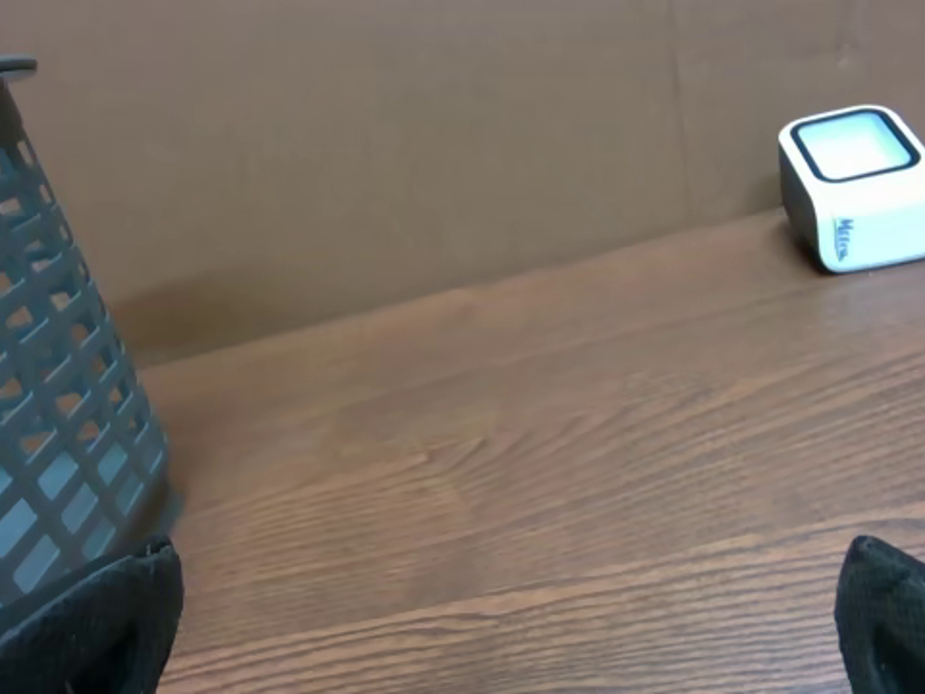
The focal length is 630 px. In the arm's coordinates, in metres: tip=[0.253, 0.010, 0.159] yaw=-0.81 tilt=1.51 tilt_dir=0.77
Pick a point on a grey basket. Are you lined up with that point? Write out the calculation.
Grey basket: at (26, 446)
Going straight down, the gripper lands: below the picture
Error right in the picture: about -0.250 m
Error up in the picture: about 0.172 m
Picture right, in the arm's axes = (cos(yaw), sin(yaw)) = (cos(-0.81), sin(-0.81)) = (0.689, -0.724)
Picture up, in the arm's axes = (-sin(yaw), cos(yaw)) = (0.724, 0.689)
Move = error right * picture right + error up * picture up = -0.250 * (0.689, -0.724) + 0.172 * (0.724, 0.689) = (-0.048, 0.300) m
New position = tip + move = (0.253, 0.010) + (-0.048, 0.300) = (0.205, 0.310) m
Length of the move = sqrt((-0.048)^2 + 0.300^2) = 0.304 m
Lined up (within 0.02 m)? 0.304 >= 0.02, so no
